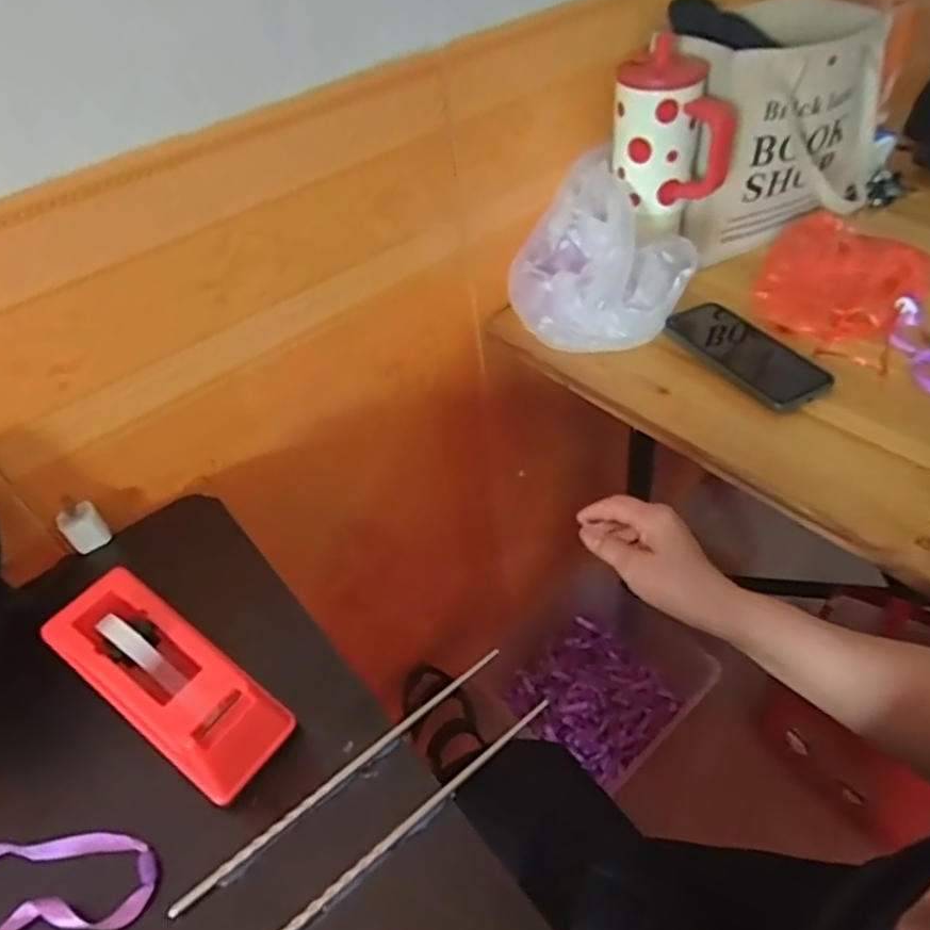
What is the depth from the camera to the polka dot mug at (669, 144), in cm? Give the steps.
Edge pixels: (668, 29), (668, 232)
Real span across the line of sight ~ 20.3 cm
Span in the image = 232 - 29 = 203 px
Focal length ~ 680 px
Depth = focal length * real span / span in the image = 680 * 20.3 / 203 = 68.0 cm
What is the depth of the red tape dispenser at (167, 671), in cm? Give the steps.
Edge pixels: (79, 594), (261, 768)
Real span across the line of sight ~ 15.3 cm
Span in the image = sqrt((261 - 79)**2 + (768 - 594)**2) = 252 px
Depth = focal length * real span / span in the image = 680 * 15.3 / 252 = 41.3 cm
